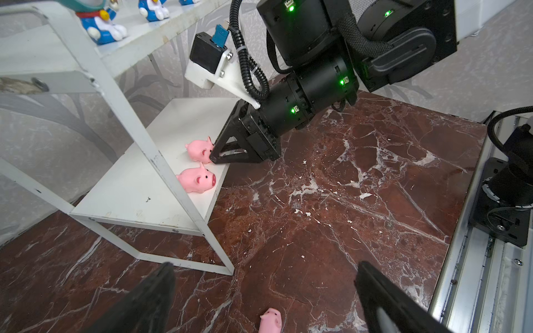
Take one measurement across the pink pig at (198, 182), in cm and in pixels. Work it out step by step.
Physical size ≈ 3.3 cm
Edges: (191, 168), (203, 192)
Size in pixels = √((203 - 191)² + (192 - 168)²) = 27 px
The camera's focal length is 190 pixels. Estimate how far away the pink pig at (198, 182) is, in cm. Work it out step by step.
Depth = focal length × physical size / size in pixels = 190 × 3.3 / 27 = 23.2 cm
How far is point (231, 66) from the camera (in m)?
0.206
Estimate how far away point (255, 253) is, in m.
0.357
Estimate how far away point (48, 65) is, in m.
0.104
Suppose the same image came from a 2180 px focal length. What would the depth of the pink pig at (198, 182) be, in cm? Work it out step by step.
Depth = focal length × physical size / size in pixels = 2180 × 3.3 / 27 = 266.4 cm
